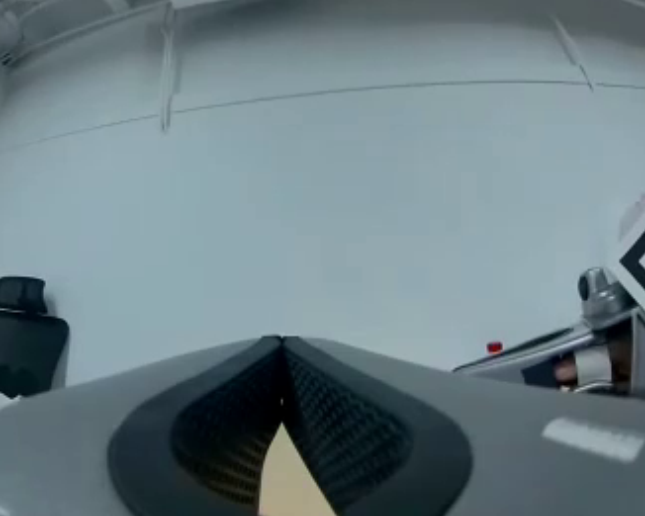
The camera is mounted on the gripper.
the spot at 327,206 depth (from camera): 4.1 feet
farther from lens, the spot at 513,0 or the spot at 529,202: The spot at 513,0
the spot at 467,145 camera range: 4.2 feet
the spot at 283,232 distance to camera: 4.0 feet
